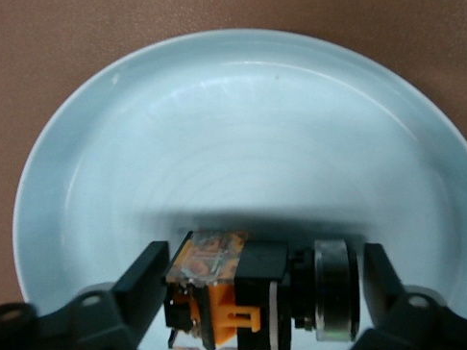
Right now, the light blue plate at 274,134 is 6.4 centimeters from the gripper tips.
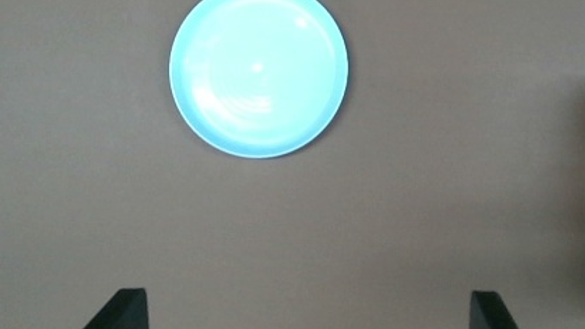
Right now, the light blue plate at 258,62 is 44.1 centimeters from the gripper tips.
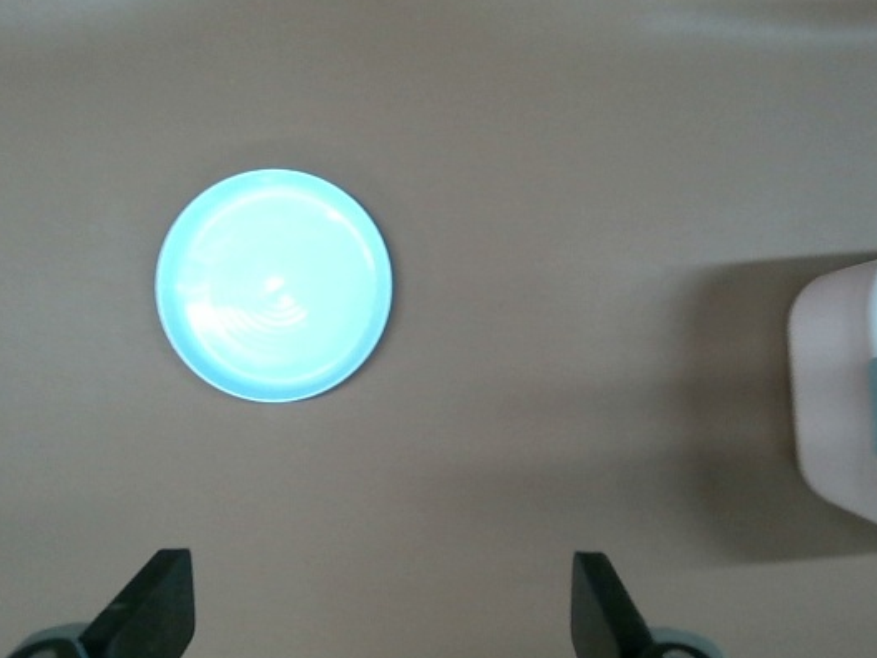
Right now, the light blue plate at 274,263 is 39.9 centimeters from the gripper tips.
